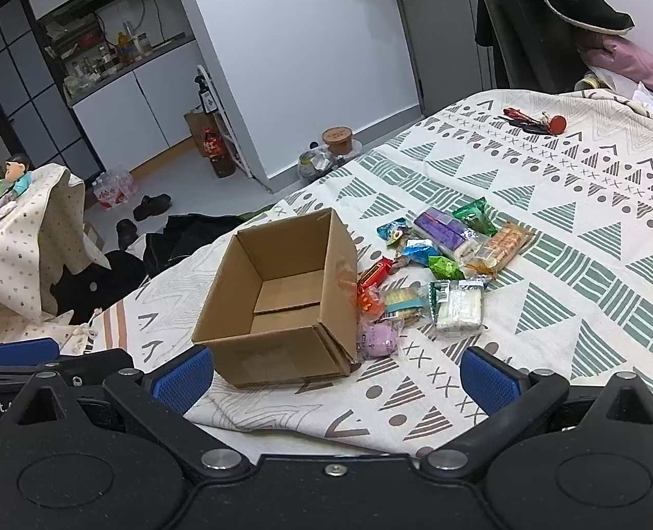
Compared with the surface at (505, 183), is the snacks at pixel (436, 266) closer to the camera? Yes or no? yes
camera to the surface at (467, 54) distance pls
Give it in centimeters. 139.1
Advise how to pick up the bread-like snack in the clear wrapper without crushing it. Grip it gently with light pressure.
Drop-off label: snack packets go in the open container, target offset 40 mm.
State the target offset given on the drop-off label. The target offset is 40 mm.
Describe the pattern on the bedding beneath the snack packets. It has green striped triangles and grey geometric shapes on a white background.
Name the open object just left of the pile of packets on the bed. A cardboard box.
